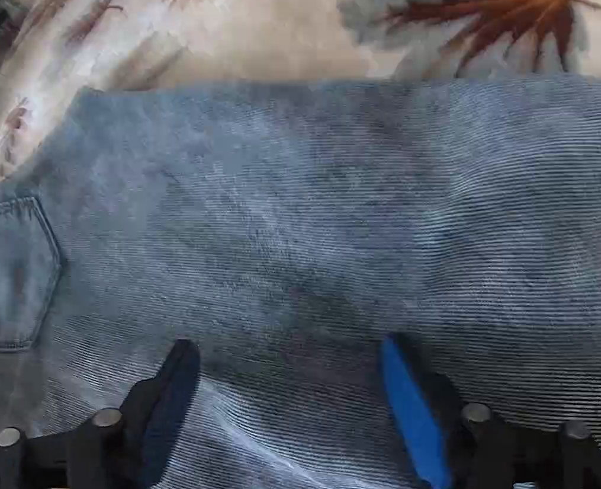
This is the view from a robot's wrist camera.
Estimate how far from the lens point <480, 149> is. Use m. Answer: It's about 0.11 meters away.
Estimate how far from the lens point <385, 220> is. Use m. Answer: It's about 0.12 meters away.
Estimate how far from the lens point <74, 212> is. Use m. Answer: It's about 0.18 meters away.
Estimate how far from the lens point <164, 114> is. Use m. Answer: It's about 0.17 meters away.
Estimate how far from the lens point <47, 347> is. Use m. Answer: It's about 0.16 meters away.
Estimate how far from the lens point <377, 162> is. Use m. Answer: It's about 0.12 meters away.
